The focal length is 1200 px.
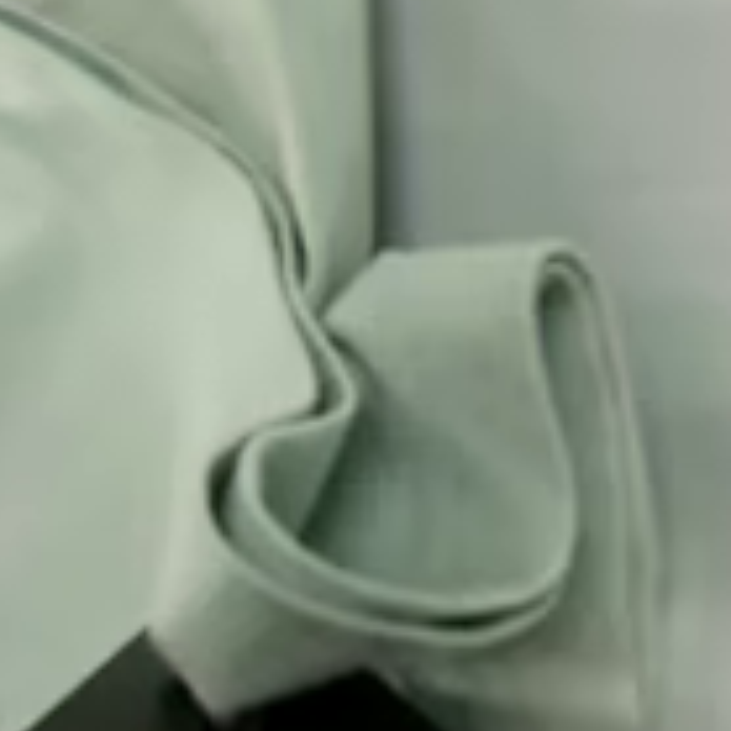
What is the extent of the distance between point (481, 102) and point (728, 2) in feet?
0.12

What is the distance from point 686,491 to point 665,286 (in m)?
0.03

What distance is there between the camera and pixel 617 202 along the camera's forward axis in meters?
0.16

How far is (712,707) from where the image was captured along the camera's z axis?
0.547 feet

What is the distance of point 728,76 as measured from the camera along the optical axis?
0.14m

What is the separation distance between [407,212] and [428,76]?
0.02 m

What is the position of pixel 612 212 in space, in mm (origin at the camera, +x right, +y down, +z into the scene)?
(31, -19, 158)

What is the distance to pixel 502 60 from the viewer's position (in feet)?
0.54

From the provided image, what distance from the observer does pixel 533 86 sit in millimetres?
161

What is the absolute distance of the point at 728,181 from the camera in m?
0.15

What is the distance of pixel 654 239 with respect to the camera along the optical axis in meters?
0.15

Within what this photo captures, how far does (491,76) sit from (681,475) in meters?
0.06

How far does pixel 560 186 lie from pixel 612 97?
0.01m

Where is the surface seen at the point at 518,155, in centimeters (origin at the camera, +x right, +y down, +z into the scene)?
(2.0, -2.8, 16.6)

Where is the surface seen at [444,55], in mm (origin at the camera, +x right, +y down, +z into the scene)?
(11, -43, 169)

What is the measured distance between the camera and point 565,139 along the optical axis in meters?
0.16

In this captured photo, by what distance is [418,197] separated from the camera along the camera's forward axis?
0.18 meters

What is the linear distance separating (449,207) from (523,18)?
0.093 ft
